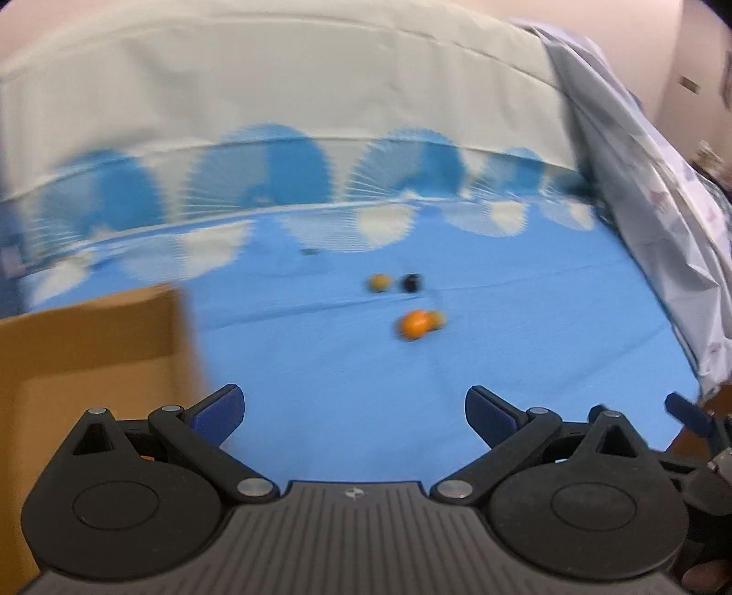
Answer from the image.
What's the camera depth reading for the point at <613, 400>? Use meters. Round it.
About 0.39 m.

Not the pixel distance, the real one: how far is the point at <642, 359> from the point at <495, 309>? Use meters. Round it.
approx 0.32 m

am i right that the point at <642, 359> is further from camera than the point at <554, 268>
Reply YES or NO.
NO

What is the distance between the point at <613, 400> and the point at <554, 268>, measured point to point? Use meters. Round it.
Looks like 0.29 m.

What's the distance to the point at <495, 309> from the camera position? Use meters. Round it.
Looks like 0.49 m.

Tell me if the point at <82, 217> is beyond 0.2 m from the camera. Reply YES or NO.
YES

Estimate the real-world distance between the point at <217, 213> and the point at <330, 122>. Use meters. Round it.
Looks like 0.25 m.

